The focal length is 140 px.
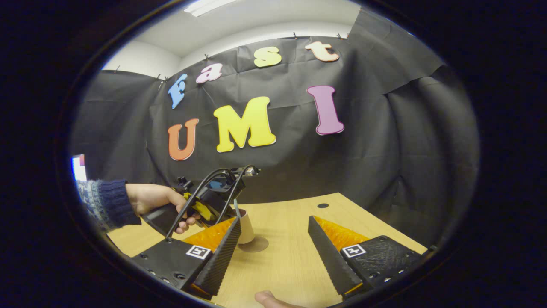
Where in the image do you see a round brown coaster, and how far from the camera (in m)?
(256,244), 0.339 m

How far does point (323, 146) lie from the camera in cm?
65.5

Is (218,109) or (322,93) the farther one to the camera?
(218,109)

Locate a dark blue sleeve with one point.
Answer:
(107, 203)

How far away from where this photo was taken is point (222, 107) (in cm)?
76.5

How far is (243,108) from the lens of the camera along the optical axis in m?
0.744

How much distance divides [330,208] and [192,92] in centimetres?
124.4

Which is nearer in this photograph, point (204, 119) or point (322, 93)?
point (322, 93)

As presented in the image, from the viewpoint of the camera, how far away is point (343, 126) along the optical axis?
612 millimetres

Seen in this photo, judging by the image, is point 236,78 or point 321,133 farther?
point 236,78

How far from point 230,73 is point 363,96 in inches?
35.28

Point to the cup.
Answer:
[246,229]

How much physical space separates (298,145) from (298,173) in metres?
0.162

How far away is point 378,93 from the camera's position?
1.764 ft

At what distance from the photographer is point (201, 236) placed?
0.089 metres

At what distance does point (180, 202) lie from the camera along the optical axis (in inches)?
7.38

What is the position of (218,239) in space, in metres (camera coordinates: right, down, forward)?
(-0.049, 0.080, 0.091)

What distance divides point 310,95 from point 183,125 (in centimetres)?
87.7

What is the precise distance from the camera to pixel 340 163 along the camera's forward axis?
25.88 inches

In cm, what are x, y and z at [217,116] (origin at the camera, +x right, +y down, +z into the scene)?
(-36.1, -29.0, 76.4)
